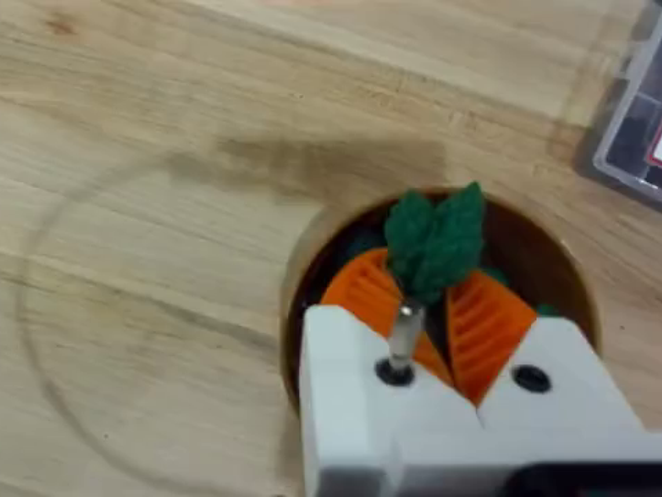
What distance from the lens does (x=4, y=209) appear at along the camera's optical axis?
0.30 metres

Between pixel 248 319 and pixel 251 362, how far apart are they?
0.03 meters

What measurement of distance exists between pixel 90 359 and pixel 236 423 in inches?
3.92

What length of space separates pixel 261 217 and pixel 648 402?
0.27 meters

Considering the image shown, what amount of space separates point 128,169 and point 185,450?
0.18 m

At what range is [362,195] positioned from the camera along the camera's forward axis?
12.63 inches

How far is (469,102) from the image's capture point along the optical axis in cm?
32.9

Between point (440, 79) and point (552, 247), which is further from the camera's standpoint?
point (440, 79)

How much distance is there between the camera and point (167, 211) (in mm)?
308

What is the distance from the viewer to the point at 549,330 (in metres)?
0.14

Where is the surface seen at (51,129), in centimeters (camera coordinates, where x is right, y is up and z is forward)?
(-17.6, 7.5, 30.2)

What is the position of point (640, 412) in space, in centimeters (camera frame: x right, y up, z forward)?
(19.4, -10.3, 33.5)

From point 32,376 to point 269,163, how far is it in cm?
19.9

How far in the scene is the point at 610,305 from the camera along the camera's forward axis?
0.34 metres

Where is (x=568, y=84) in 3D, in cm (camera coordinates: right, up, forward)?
(15.0, 10.4, 33.6)

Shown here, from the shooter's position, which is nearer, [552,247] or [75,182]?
[552,247]

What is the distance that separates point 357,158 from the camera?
32.1 centimetres

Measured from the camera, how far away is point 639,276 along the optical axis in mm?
337

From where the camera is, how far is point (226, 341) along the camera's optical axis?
31.0 centimetres

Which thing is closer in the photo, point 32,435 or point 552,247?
point 552,247

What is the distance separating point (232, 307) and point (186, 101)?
0.436 feet
